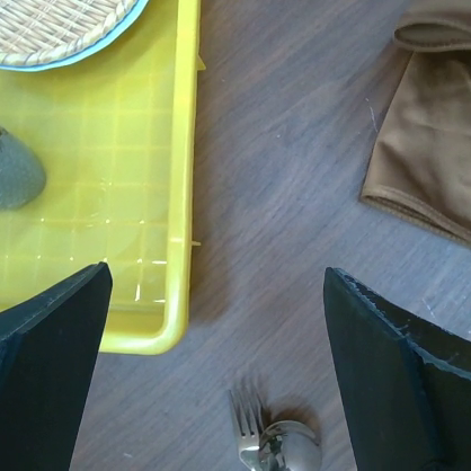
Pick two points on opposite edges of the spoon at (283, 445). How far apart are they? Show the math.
Physical size ≈ 3.6 cm
Edges: (260, 445), (319, 445)
Size in the image = 319 - 260 = 59 px
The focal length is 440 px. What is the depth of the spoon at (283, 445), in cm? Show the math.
Depth = focal length × physical size / size in the image = 440 × 3.6 / 59 = 26.8 cm
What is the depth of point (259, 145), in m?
0.312
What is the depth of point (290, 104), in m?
0.312
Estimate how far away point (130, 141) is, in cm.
32.2
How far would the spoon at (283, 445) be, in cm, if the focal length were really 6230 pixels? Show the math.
Depth = focal length × physical size / size in the image = 6230 × 3.6 / 59 = 380.1 cm
